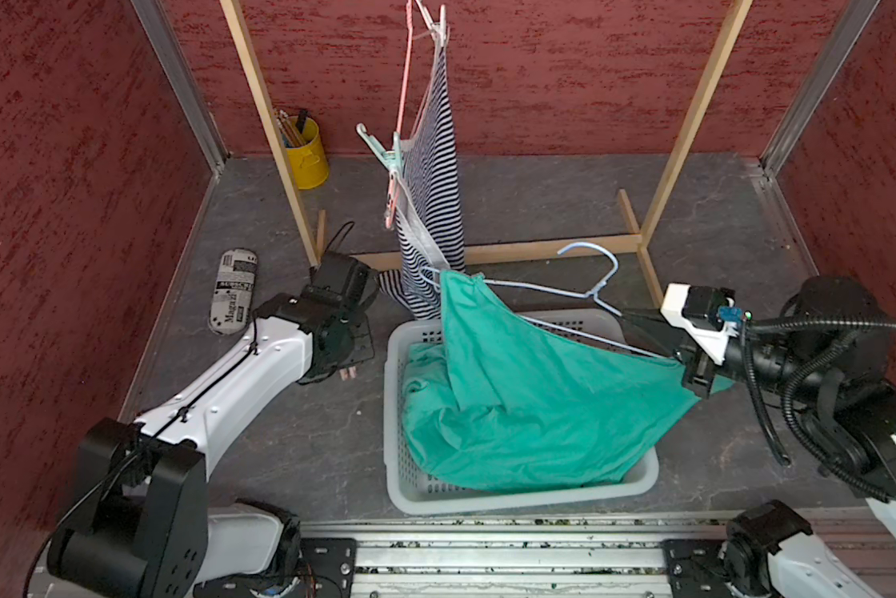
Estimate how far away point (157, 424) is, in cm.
45.3
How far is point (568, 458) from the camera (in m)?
0.808
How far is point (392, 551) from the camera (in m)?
0.769
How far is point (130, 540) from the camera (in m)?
0.412
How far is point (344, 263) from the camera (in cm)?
70.2
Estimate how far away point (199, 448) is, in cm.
44.5
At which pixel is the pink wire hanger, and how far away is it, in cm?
(390, 205), 59.2 cm
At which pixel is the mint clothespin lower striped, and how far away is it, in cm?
(393, 159), 60.7 cm
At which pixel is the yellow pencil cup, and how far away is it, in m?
(310, 170), 1.133 m
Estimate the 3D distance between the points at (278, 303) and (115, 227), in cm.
45.7
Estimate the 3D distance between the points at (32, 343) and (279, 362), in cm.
42.0
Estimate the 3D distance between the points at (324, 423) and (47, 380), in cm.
37.1
